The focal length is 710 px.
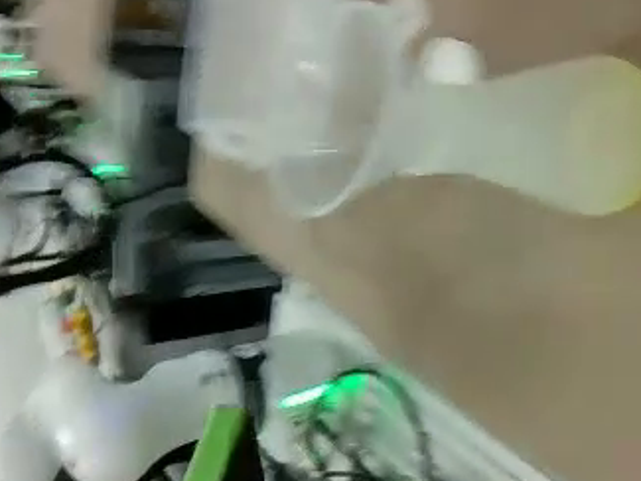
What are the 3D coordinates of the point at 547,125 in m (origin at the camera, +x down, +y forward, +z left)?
(-0.060, 0.356, -0.117)

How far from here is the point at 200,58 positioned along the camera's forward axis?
0.822m

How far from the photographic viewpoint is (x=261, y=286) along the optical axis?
2.540 metres

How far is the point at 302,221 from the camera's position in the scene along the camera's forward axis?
78.5cm

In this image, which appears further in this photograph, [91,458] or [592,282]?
[91,458]

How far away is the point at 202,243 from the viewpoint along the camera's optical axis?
7.952 feet

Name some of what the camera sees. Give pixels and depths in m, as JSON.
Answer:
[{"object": "flask", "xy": [553, 133], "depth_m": 0.359}]

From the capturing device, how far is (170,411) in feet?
2.769

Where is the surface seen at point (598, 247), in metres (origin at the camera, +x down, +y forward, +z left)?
(0.005, 0.456, -0.186)

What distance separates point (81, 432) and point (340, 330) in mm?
375

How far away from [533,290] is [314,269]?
1.009 ft

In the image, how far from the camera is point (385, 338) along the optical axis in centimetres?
66.7

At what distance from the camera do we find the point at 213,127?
0.835m

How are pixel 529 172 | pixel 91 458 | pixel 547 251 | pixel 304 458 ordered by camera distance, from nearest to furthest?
pixel 529 172, pixel 547 251, pixel 91 458, pixel 304 458

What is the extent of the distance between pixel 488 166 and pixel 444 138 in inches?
1.27

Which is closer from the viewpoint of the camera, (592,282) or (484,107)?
(484,107)

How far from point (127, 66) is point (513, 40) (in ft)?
5.558

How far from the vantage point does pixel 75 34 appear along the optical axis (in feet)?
5.811
